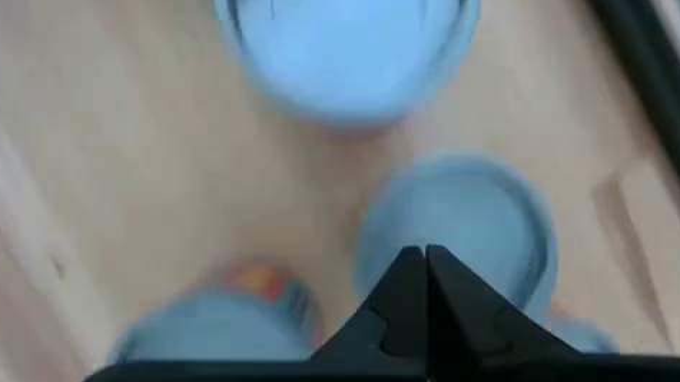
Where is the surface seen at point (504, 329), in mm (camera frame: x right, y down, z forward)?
(24, 20, 65)

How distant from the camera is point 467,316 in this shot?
0.069m

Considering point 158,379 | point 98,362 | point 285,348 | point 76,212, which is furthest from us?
point 98,362

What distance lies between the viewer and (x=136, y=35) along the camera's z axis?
20.9 centimetres

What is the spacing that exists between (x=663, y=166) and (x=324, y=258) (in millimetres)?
183

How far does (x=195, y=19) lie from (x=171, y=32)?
0.012 metres

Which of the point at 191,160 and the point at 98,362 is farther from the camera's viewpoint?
the point at 98,362

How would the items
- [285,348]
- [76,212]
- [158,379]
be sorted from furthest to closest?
[76,212]
[285,348]
[158,379]

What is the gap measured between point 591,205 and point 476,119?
73 mm

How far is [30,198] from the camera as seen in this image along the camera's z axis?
25.4 centimetres

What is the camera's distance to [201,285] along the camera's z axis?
20.8cm

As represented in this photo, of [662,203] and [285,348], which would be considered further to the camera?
[662,203]

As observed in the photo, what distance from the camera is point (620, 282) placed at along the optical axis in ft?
0.728

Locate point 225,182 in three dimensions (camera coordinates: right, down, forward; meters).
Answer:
(-0.050, -0.004, 0.209)

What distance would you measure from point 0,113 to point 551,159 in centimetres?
28.3

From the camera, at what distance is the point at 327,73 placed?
13.1 centimetres

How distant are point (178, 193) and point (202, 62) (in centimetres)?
5.9

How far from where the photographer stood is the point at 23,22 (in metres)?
0.209

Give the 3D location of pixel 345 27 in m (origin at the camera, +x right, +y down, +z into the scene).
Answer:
(0.002, -0.046, 0.132)

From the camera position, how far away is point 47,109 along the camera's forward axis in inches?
8.23

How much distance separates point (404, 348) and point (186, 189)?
6.61 inches

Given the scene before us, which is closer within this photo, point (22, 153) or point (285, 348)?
point (285, 348)

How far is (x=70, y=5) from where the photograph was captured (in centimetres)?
20.9
